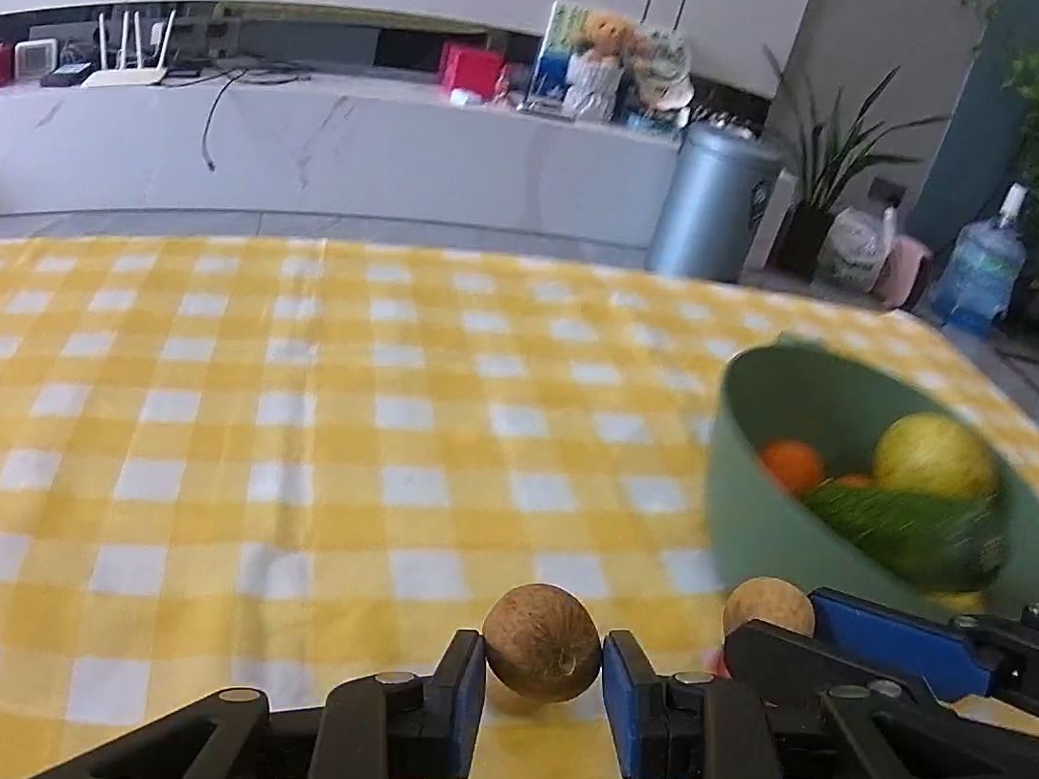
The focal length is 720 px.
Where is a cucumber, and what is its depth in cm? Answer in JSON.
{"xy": [903, 525], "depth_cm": 22.8}
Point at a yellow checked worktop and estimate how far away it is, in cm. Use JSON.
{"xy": [164, 452], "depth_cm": 30.6}
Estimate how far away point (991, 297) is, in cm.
220.1
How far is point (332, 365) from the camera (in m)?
0.392
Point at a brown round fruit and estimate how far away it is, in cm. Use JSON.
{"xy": [540, 647], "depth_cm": 14.9}
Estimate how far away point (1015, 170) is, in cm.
222.2
